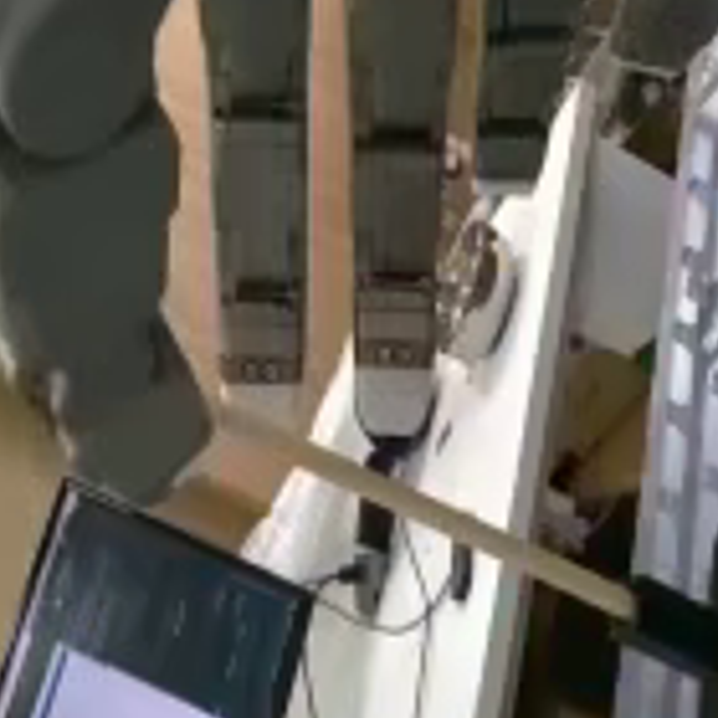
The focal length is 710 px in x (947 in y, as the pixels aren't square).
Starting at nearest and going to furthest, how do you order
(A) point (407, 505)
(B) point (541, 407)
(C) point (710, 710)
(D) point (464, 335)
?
(A) point (407, 505)
(C) point (710, 710)
(B) point (541, 407)
(D) point (464, 335)

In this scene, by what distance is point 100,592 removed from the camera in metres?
0.830

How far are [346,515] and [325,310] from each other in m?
1.788

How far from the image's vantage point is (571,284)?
25.34 inches

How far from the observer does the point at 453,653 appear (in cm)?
57.7

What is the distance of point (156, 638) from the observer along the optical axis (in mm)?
821

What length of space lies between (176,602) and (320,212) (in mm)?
2125

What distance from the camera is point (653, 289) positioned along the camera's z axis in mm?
671

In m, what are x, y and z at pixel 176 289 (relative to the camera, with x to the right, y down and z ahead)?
(-0.672, -0.193, 2.597)

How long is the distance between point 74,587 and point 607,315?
64.0cm

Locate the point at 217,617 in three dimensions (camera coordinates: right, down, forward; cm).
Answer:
(-16.6, 22.9, 82.8)

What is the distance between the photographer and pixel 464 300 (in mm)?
718

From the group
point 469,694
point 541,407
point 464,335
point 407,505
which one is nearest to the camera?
point 407,505

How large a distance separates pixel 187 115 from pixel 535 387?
2498 mm

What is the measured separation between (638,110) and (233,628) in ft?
5.208

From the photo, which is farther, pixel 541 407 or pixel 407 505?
pixel 541 407

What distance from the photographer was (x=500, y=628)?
0.524m

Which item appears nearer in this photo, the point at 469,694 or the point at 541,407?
the point at 469,694

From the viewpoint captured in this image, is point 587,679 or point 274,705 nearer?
point 274,705

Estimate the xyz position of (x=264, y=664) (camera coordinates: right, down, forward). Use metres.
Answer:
(-0.110, 0.267, 0.818)

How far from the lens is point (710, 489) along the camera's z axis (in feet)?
0.742

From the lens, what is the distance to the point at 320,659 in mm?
1114

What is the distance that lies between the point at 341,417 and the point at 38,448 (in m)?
1.884
